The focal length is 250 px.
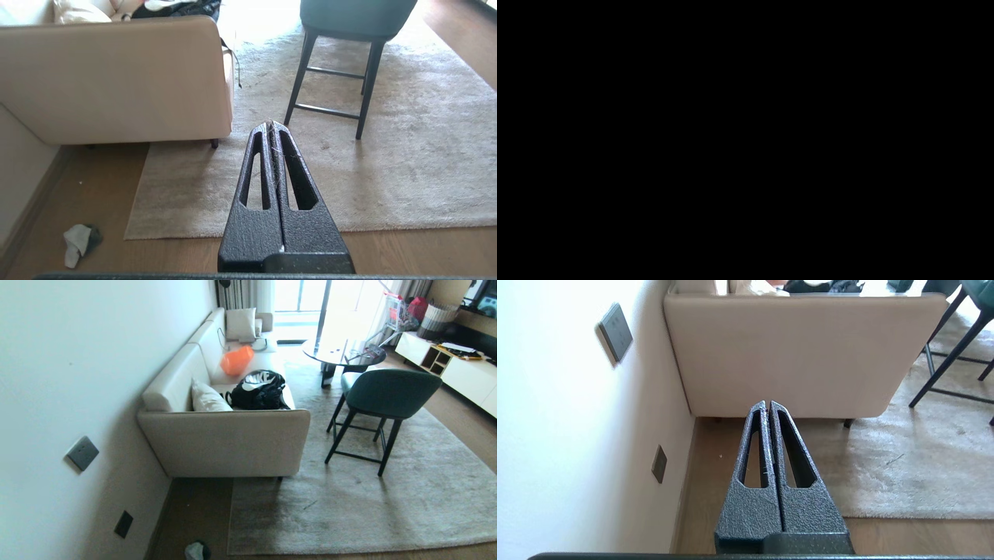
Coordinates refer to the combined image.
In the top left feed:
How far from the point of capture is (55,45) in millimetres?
755

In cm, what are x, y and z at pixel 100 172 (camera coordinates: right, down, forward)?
(-71.6, 14.3, 119.9)

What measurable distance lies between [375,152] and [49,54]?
1.35 m

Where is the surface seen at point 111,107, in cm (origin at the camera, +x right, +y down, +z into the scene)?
(-52.8, -13.4, 95.5)

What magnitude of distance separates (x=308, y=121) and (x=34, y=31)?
115.5 cm

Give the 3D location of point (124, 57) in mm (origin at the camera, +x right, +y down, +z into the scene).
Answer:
(-398, -270, 797)

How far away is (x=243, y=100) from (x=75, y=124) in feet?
2.74

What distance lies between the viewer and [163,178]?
1.16 metres

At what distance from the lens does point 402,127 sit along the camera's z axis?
4.263ft

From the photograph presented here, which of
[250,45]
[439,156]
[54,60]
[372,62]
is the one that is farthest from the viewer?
[250,45]

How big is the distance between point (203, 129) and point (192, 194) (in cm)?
29.3

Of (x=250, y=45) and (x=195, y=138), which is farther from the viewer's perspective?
(x=250, y=45)

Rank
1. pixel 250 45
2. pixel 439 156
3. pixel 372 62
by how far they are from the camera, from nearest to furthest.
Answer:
pixel 372 62, pixel 439 156, pixel 250 45

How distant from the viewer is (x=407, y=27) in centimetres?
194.9

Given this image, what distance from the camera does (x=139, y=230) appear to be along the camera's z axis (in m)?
1.01

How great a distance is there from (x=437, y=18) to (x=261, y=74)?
1.64m

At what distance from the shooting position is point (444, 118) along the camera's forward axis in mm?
1334

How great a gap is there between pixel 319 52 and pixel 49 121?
5.300 ft

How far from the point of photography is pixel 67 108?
0.95m

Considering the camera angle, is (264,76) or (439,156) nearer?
(439,156)

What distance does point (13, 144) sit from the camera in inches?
38.56

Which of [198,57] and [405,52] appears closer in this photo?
[198,57]

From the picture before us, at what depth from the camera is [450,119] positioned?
133.0 centimetres
